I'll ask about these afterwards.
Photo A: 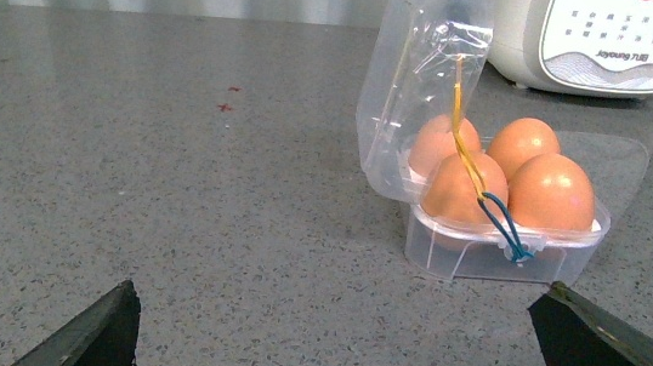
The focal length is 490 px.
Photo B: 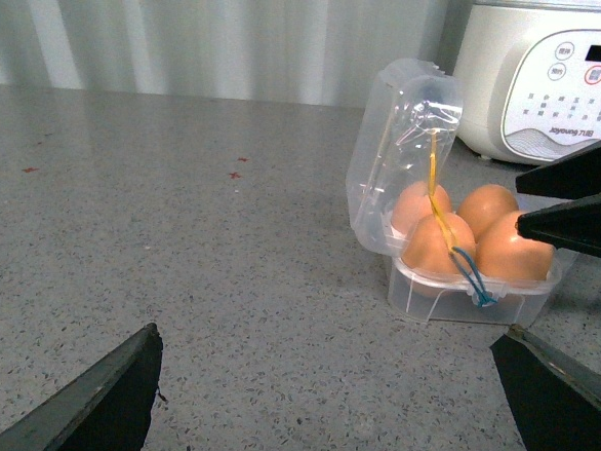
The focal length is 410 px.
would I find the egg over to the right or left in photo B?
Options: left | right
right
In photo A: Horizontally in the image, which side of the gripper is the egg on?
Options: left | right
right
